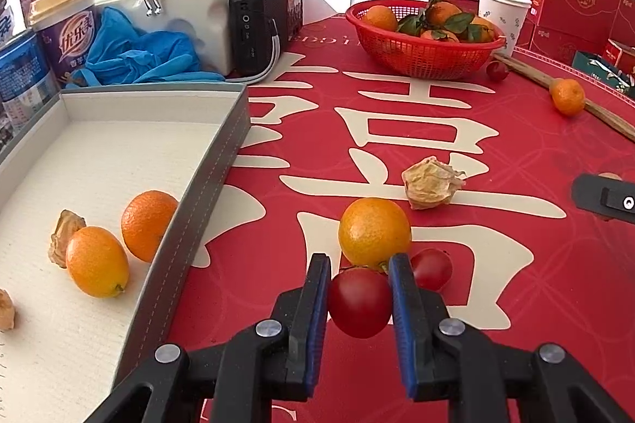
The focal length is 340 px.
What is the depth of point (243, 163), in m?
0.214
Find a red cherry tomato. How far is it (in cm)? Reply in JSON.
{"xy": [360, 303], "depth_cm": 10.6}
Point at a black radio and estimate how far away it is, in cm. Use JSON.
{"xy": [264, 18], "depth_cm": 26.5}
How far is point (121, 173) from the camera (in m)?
0.195
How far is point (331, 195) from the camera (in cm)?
19.7
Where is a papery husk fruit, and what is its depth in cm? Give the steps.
Pixel: (428, 182)
Edges: (421, 160), (445, 203)
Apparent span = √((445 - 421)² + (203 - 160)²) = 49 px
Physical span ≈ 2.7 cm
Distance from the camera = focal length · physical span / apparent span = 340 · 2.7 / 49 = 18.7 cm
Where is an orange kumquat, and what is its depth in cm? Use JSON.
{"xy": [375, 232], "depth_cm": 14.3}
